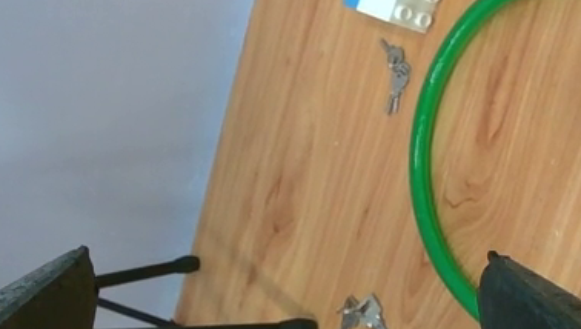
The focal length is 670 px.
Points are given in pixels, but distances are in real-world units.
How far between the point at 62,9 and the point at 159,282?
294mm

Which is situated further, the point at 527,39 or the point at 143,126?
the point at 143,126

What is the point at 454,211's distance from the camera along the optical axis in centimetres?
38.5

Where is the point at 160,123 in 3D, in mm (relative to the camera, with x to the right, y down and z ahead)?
(-131, -41, 671)

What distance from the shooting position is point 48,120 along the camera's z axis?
2.050 ft

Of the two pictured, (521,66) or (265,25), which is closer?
(521,66)

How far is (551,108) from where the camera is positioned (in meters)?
0.338

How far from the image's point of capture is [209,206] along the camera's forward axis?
676 mm

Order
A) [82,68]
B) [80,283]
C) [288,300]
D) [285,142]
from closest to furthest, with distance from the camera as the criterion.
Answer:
[80,283] < [288,300] < [285,142] < [82,68]

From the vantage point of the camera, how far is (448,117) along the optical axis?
401mm

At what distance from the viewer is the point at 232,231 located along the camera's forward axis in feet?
2.059

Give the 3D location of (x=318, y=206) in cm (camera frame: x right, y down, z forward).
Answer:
(2.2, 3.2, 50.8)

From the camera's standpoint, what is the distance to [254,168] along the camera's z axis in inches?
23.90

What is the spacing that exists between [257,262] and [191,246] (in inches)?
6.85

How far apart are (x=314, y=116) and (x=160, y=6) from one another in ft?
0.685

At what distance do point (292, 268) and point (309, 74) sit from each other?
0.517ft

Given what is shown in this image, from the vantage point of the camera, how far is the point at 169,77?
2.170 feet

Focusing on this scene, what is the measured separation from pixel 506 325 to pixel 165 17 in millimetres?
565

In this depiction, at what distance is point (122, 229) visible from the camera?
68.9cm

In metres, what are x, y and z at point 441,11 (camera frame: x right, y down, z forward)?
(0.094, -0.095, 0.418)

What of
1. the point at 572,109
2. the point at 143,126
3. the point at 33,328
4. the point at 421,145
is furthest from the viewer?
the point at 143,126

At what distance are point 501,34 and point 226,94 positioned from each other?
1.211 ft

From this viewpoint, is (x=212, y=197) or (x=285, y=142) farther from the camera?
(x=212, y=197)
